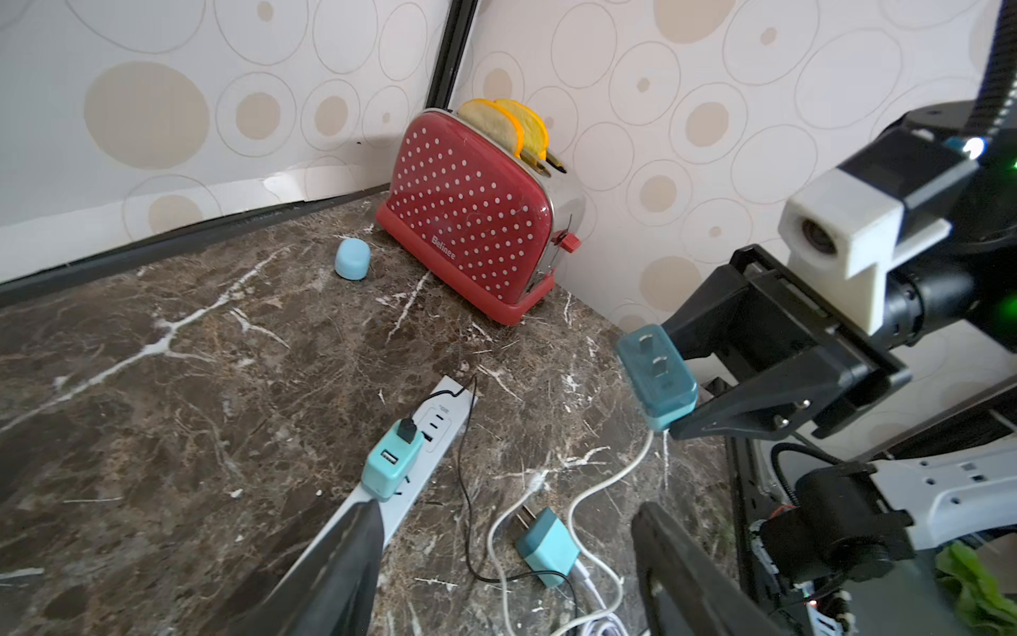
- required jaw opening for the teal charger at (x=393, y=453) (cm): 2.9
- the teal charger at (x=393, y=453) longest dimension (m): 0.059
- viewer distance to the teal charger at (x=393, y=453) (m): 0.256
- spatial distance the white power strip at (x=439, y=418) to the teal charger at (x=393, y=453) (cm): 9.2
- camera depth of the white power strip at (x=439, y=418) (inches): 13.7
